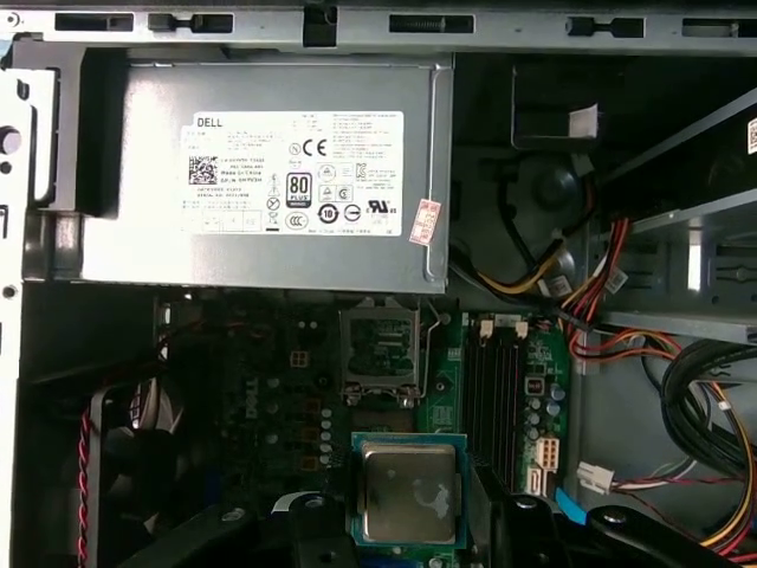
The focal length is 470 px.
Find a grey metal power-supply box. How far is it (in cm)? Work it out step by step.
Location: (260, 178)
Edge pixels: (121, 164), (447, 175)
Span in the image = √((447 − 121)² + (175 − 164)²) = 326 px
Actual span ≈ 11.4 cm
Distance = focal length × actual span ÷ span in the image = 470 × 11.4 ÷ 326 = 16.4 cm
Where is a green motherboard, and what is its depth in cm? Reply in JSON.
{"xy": [446, 368], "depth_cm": 29.6}
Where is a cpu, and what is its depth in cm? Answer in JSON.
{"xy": [405, 490], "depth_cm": 14.9}
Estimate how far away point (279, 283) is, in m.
0.160
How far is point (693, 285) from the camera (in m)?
0.294
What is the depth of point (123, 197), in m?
0.163
